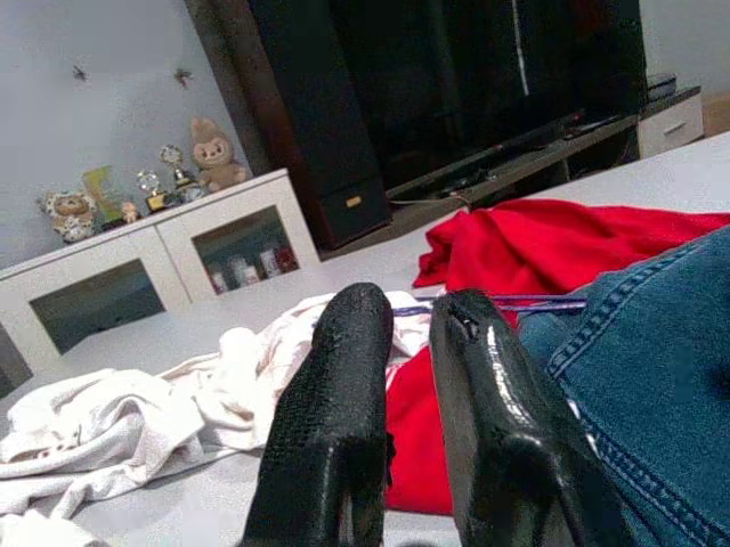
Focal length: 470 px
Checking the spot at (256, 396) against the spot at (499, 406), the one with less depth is the spot at (499, 406).
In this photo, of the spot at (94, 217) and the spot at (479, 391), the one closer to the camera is the spot at (479, 391).
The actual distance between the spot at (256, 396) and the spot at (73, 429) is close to 17.2 centimetres.
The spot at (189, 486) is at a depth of 35.7 centimetres.
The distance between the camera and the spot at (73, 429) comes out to 40.2 centimetres.
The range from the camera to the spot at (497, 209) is 68.0 centimetres.
